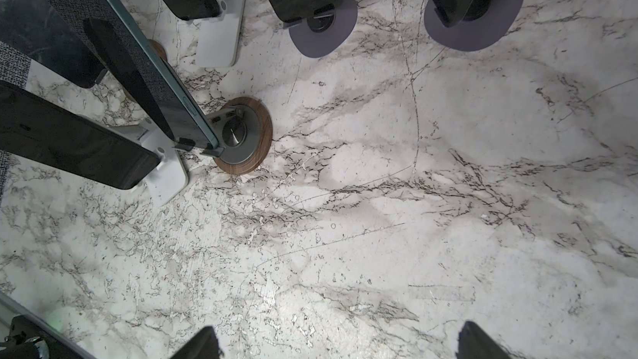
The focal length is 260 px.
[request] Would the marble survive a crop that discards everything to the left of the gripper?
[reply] yes
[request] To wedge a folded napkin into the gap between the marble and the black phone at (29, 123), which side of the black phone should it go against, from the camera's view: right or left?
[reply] right
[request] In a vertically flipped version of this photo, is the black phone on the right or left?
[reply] left
